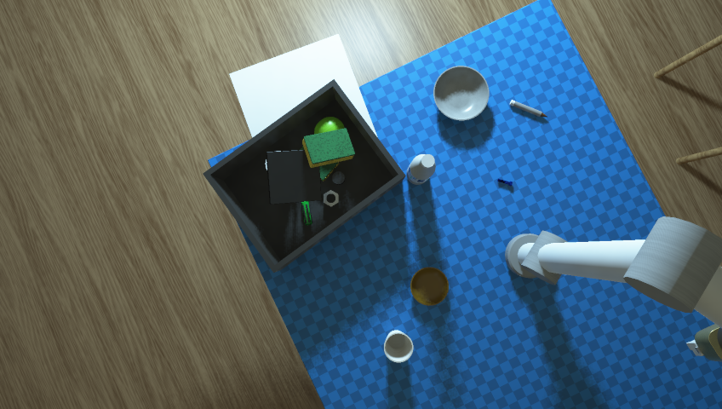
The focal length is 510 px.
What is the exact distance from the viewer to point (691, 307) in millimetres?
645

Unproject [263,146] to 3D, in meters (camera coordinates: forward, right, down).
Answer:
(1.352, -0.256, -0.151)

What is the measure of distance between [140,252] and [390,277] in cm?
129.5

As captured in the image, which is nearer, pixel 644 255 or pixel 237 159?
pixel 644 255

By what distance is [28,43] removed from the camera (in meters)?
2.24

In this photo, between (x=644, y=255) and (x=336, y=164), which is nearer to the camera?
(x=644, y=255)

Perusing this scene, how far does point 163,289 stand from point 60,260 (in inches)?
17.98

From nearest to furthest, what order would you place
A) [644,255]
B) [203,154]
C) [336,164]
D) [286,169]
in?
[644,255]
[286,169]
[336,164]
[203,154]

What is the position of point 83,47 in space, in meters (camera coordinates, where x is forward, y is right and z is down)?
(2.237, -1.208, -0.683)

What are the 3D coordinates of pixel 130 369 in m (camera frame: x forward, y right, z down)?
(2.145, -0.960, 0.687)

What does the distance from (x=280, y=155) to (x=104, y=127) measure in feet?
4.39

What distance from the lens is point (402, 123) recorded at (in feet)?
4.57

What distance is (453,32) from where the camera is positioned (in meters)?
2.23

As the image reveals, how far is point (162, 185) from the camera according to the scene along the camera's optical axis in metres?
2.19

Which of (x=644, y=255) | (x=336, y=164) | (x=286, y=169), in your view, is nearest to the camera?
(x=644, y=255)

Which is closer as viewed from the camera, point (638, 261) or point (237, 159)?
point (638, 261)

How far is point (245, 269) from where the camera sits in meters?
2.17

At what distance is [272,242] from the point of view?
4.495ft

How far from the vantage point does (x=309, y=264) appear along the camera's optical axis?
136.9 cm

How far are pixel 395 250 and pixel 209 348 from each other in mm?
1164

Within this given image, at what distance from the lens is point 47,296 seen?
2167 mm

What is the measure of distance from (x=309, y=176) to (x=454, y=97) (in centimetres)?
45.4

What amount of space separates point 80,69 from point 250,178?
135.3 centimetres
